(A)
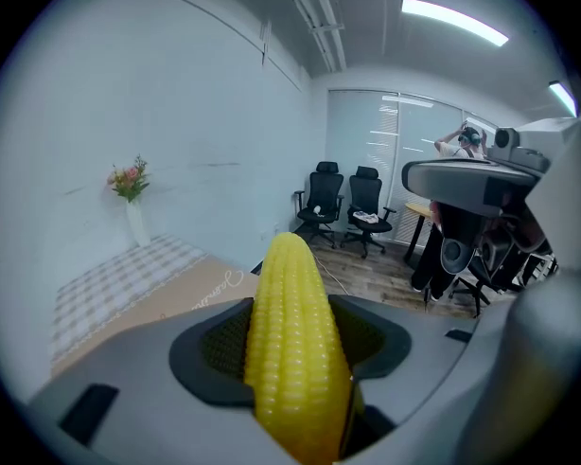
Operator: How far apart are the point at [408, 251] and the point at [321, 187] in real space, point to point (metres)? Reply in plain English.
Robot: Between the point at [408, 251] and the point at [321, 187], the distance is 1.51 m.
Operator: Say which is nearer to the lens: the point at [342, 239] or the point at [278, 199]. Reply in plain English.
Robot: From the camera's viewpoint, the closer of the point at [342, 239] and the point at [278, 199] is the point at [278, 199].
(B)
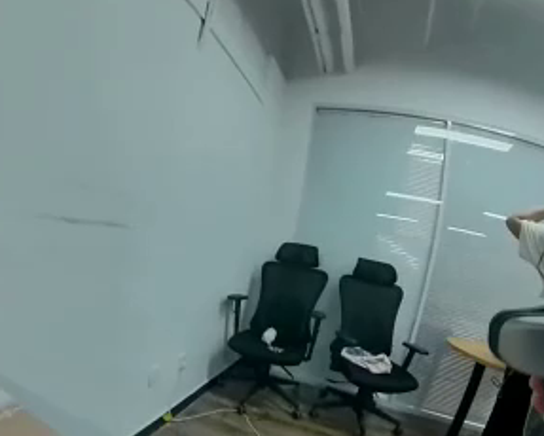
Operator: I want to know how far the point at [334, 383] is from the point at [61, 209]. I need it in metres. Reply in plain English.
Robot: The point at [61, 209] lies at a distance from the point at [334, 383] of about 2.13 m.
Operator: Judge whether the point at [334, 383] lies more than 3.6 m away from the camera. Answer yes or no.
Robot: No.
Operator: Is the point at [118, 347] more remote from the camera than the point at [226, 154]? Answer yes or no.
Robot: No.
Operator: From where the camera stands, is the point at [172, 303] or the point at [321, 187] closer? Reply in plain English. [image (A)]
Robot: Between the point at [172, 303] and the point at [321, 187], the one that comes first in depth is the point at [172, 303].
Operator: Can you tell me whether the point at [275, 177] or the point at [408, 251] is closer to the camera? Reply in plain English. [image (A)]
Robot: Out of the point at [275, 177] and the point at [408, 251], closest to the camera is the point at [275, 177].
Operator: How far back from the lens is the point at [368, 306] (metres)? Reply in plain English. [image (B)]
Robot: The range from the camera to the point at [368, 306] is 1.91 m.
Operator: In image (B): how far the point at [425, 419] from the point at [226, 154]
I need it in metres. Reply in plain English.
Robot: Straight-line distance, the point at [425, 419] to the point at [226, 154]: 2.28 m.
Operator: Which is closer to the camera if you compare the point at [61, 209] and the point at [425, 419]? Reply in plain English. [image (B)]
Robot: Of the point at [425, 419] and the point at [61, 209], the one nearer the lens is the point at [61, 209].
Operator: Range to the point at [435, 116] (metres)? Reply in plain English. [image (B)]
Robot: The point at [435, 116] lies at roughly 2.21 m from the camera.
